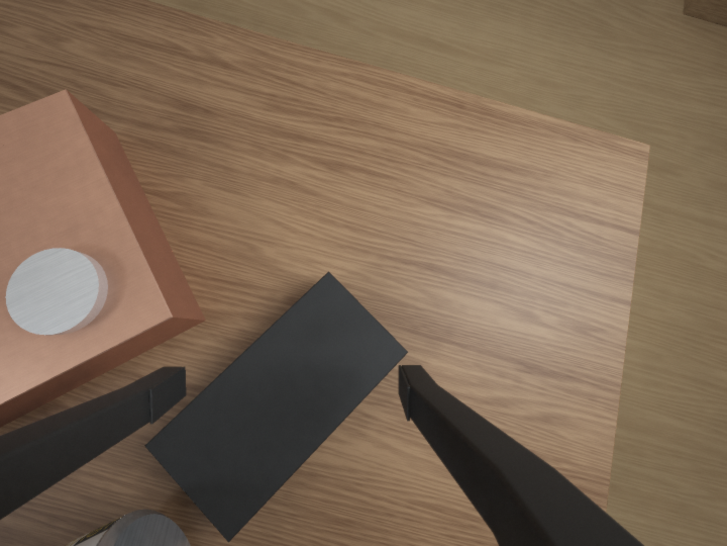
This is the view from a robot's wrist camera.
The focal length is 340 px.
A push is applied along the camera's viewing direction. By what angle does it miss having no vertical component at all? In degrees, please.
79
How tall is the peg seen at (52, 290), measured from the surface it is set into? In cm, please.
0.7
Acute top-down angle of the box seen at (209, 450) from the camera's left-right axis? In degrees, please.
45
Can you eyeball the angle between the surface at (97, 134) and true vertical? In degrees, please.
0
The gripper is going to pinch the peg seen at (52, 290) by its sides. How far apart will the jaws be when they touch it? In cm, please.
4.3
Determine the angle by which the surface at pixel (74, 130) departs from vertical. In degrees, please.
90
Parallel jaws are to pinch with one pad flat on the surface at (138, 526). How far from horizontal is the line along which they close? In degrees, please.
0
